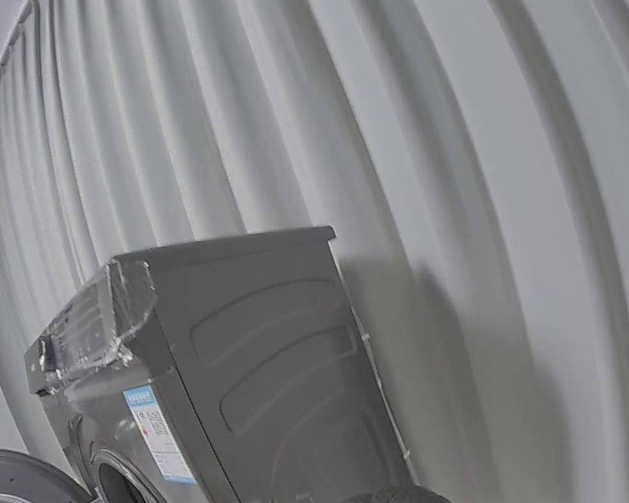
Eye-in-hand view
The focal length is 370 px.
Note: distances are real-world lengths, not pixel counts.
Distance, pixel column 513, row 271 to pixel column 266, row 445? About 584 mm
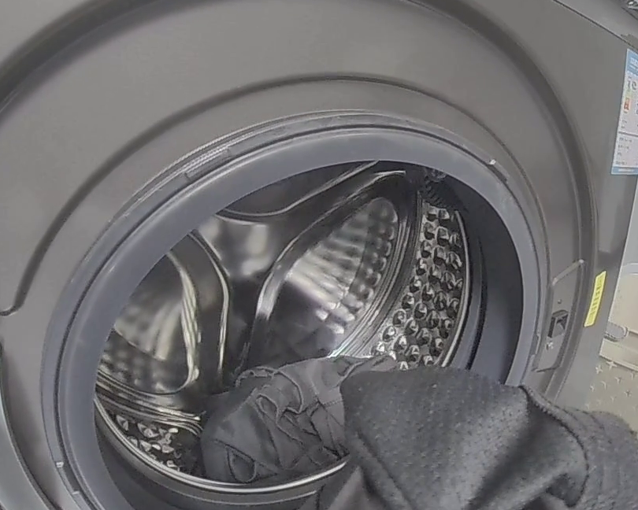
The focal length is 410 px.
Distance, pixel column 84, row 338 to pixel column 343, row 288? About 446 mm
